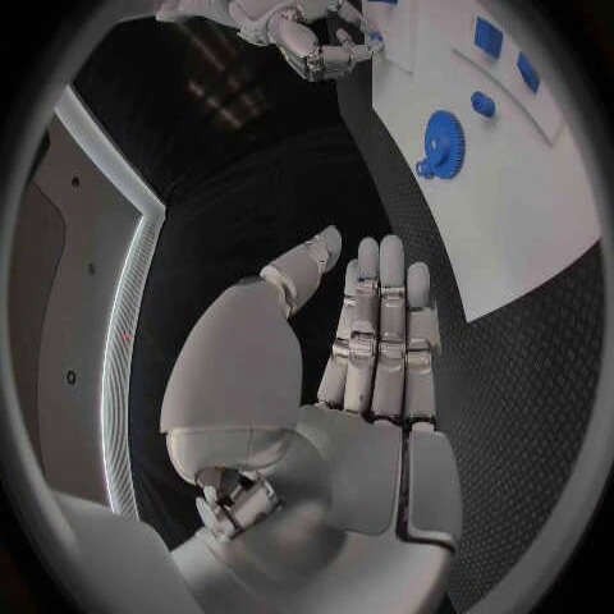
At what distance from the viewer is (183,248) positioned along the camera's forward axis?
1140mm

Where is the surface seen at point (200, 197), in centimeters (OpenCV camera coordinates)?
(-95.5, -77.2, 123.2)

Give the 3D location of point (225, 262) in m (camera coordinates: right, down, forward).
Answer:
(-0.507, -0.219, 0.969)

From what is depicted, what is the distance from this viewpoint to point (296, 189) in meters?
0.946

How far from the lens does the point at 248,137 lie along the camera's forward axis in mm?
1044

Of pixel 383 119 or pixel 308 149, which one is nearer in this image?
pixel 383 119

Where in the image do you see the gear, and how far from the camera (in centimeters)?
(441, 140), 11.3 centimeters

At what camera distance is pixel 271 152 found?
1.092 m

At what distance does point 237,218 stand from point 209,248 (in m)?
0.255

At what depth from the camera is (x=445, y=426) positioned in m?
0.232

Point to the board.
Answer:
(537, 216)

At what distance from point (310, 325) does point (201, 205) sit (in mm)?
1256

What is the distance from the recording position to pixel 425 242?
242 millimetres

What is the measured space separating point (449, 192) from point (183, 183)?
6.439 ft

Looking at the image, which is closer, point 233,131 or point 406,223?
point 406,223

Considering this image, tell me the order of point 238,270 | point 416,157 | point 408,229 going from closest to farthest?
point 416,157 → point 408,229 → point 238,270

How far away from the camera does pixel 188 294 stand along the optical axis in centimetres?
101.0

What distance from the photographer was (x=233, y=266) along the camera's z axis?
3.100 feet

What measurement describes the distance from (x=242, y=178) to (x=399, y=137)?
48.69 inches
